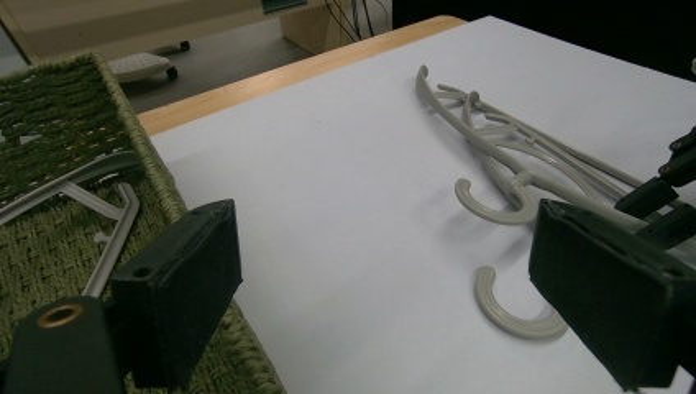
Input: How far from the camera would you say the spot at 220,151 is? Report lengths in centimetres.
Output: 37.2 cm.
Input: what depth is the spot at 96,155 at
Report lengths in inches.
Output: 12.3 in.
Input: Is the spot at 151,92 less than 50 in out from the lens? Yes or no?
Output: No.
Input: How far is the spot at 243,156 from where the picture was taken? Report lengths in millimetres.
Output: 366 mm.
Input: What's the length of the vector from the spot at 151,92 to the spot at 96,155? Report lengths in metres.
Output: 1.541 m.
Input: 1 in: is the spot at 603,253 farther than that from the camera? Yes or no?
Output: Yes.
